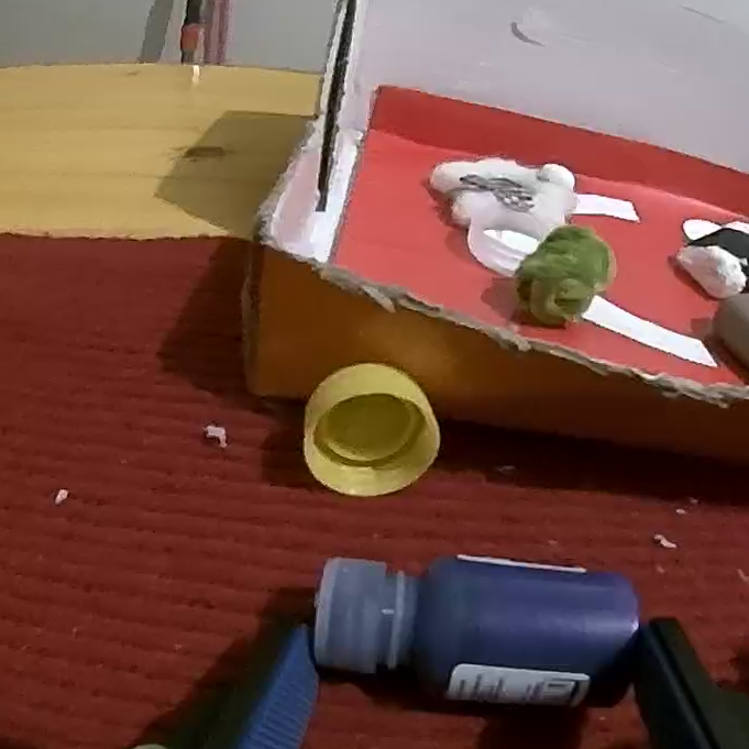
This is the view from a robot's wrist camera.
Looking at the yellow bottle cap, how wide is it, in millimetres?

~30 millimetres

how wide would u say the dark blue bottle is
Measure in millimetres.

~25 millimetres

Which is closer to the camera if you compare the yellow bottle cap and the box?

The yellow bottle cap

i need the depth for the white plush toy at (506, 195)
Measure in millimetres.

~255 millimetres

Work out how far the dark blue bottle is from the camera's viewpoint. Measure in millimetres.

~109 millimetres

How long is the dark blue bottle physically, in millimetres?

~55 millimetres

